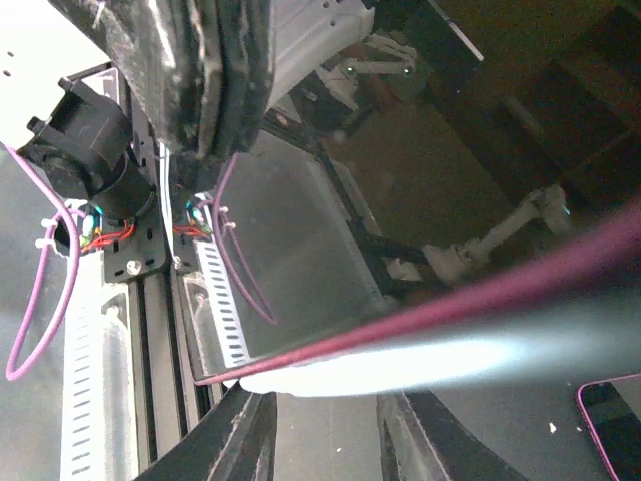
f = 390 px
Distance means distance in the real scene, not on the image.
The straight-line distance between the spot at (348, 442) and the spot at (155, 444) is 0.168 m.
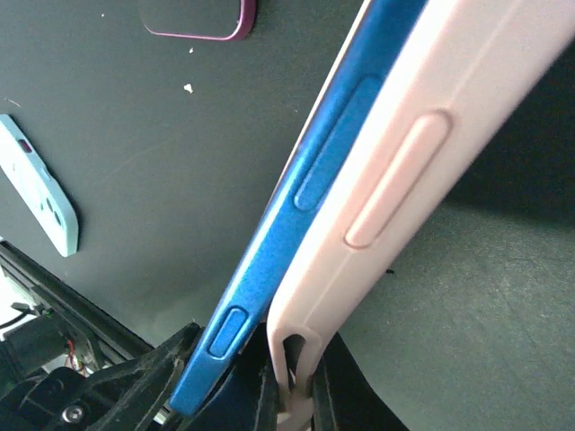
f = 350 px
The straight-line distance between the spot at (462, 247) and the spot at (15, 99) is 0.397 m.
